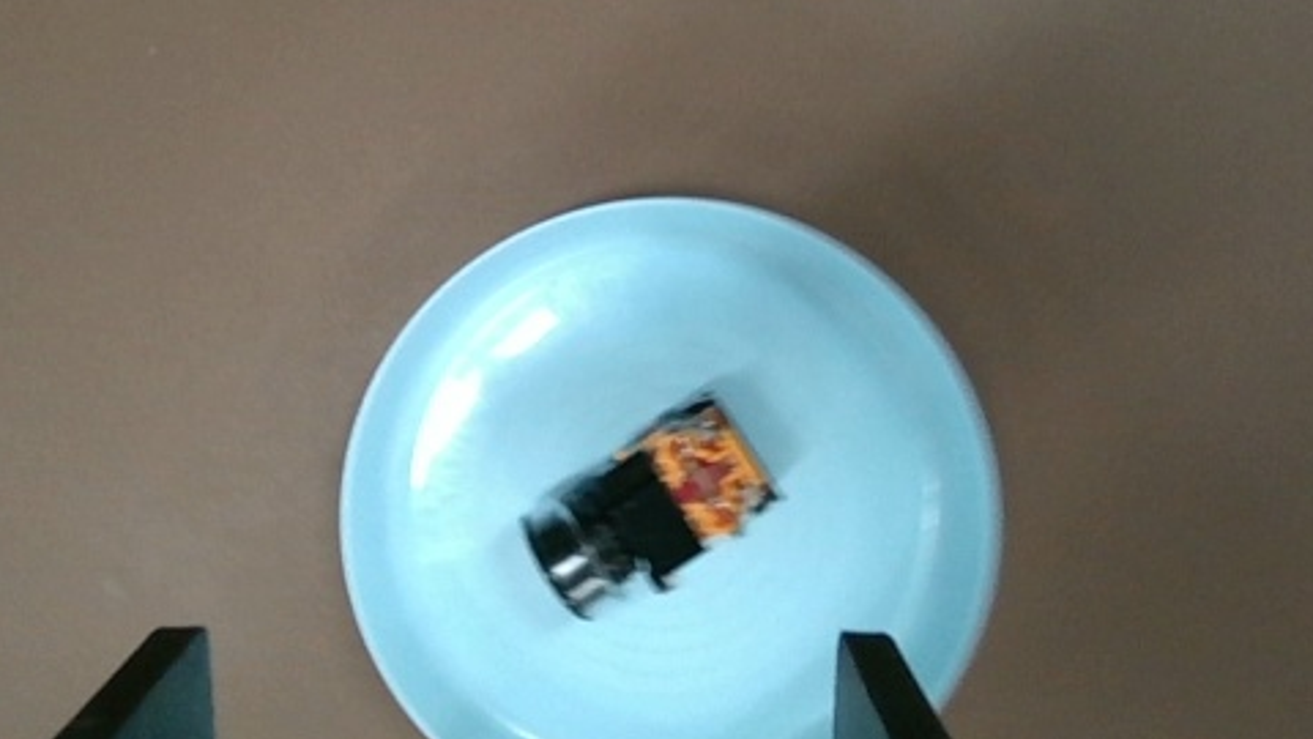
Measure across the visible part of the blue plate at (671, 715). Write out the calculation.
True size: about 18.6 cm
Edge pixels: (428, 732), (906, 299)
Size in pixels = sqrt((906 - 428)^2 + (732 - 299)^2) = 645 px
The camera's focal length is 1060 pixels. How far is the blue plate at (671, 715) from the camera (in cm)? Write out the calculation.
Depth = focal length * true size / size in pixels = 1060 * 18.6 / 645 = 30.6 cm
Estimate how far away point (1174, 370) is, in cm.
30.8
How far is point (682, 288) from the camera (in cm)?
30.5
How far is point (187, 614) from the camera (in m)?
0.326
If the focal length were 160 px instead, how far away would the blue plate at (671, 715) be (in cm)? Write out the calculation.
Depth = focal length * true size / size in pixels = 160 * 18.6 / 645 = 4.6 cm
